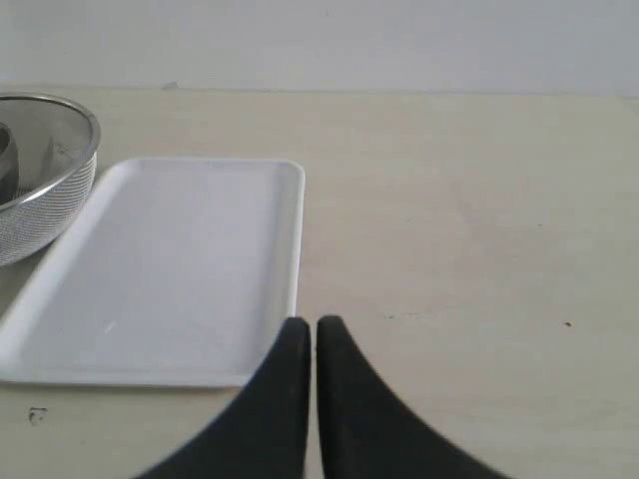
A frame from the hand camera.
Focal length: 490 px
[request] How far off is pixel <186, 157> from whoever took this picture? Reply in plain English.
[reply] 0.513 metres from the camera.
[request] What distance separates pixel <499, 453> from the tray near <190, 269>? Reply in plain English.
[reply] Approximately 0.241 metres.
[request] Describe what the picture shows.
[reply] A shallow white tray and a round mesh basket with something dark inside sit on a pale wood-look surface, with dark gripper fingers in the foreground.
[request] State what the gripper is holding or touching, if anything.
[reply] The gripper doesn't appear to be holding anything.
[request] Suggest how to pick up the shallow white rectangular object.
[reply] Grip it by its raised rim.
